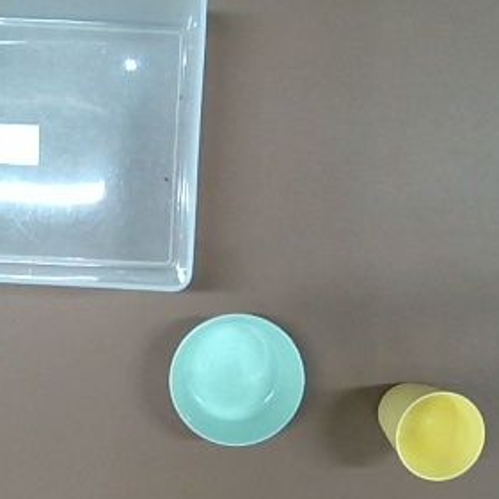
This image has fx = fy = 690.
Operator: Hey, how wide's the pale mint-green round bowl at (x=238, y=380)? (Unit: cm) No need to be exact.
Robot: 12 cm
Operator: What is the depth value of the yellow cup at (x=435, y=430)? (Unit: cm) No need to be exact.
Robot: 62 cm
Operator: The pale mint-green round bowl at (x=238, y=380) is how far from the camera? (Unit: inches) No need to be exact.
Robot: 26 in
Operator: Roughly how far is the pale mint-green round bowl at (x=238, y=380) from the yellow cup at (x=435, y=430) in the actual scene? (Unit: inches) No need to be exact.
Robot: 7 in
